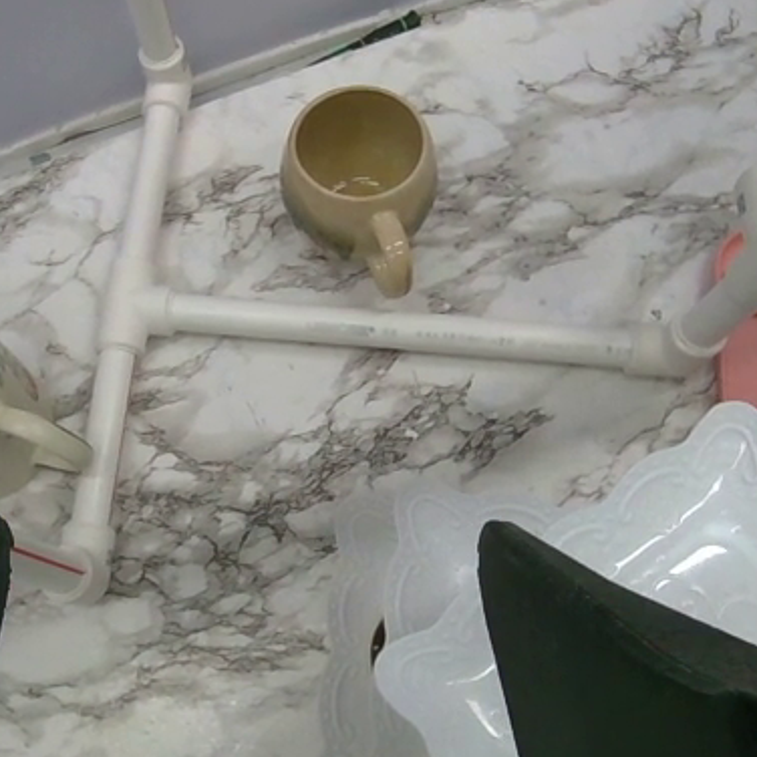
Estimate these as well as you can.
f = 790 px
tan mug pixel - 359,164
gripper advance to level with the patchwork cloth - not in frame
